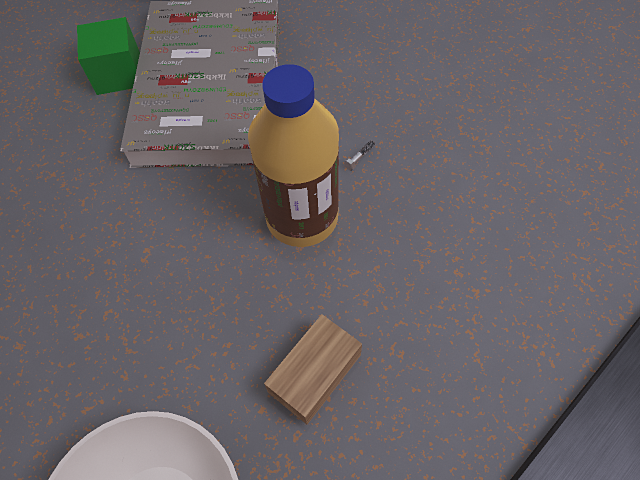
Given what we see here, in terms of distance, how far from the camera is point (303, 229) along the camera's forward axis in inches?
16.49

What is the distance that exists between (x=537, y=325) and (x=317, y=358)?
6.46 inches

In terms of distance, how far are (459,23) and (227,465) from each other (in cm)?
45.8

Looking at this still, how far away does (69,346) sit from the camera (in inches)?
16.12

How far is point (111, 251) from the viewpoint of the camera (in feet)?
1.463

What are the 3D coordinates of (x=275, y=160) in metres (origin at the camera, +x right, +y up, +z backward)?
(-0.028, 0.050, -0.351)

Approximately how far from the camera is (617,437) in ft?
1.177

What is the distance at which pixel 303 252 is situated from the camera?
441 millimetres

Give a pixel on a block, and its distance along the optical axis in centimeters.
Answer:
[313,368], 37.0 centimeters

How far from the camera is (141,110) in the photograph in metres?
0.483

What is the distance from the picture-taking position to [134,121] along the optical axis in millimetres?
477

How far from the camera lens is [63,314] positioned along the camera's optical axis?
1.383 ft

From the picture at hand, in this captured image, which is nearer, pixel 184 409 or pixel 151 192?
pixel 184 409

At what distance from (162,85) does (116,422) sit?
0.956 feet

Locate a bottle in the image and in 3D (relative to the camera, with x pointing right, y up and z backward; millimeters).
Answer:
(296, 158), at (-15, 50, -348)

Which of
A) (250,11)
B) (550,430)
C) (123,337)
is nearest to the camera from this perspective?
(550,430)

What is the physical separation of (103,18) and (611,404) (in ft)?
1.869

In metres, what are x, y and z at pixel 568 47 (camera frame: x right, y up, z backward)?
(0.238, 0.184, -0.538)

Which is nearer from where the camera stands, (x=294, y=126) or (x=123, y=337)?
(x=294, y=126)
